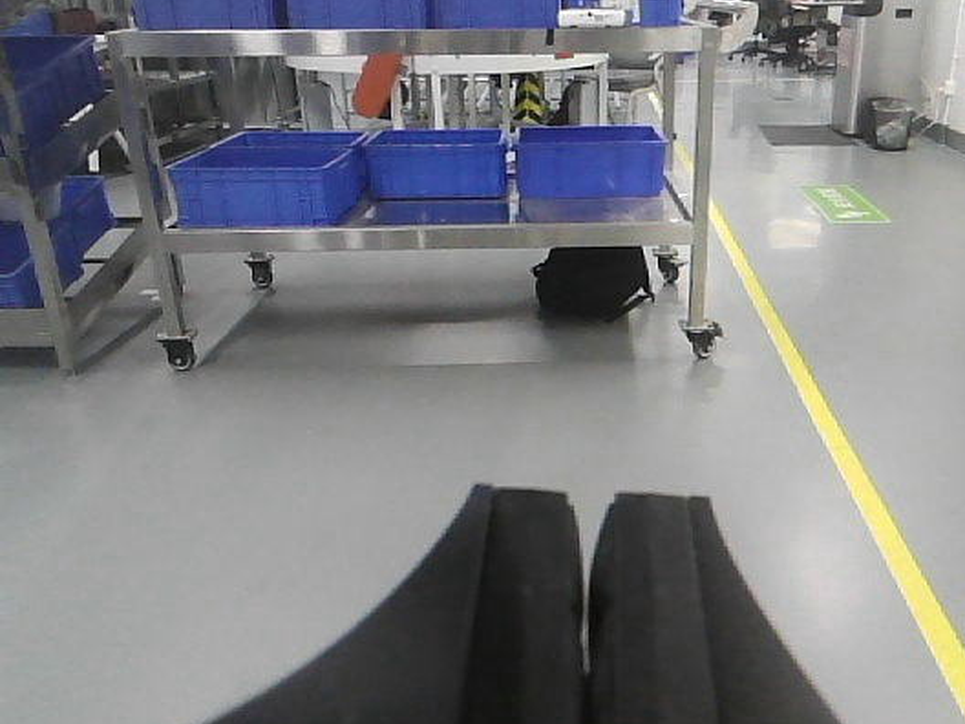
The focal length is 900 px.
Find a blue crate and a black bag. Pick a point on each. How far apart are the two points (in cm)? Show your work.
Blue crate: at (562, 161), depth ≈ 266.7 cm
Black bag: at (587, 284), depth ≈ 274.1 cm
Gap across the image ≈ 36.4 cm
Depth gap = 274.1 − 266.7 = 7.4 cm
Distance = √(gap across the image² + depth gap²) = √(36.4² + 7.4²) = 37.1 cm
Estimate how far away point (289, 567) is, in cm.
163.2
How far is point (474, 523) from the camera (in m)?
0.103
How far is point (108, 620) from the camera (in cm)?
151.4
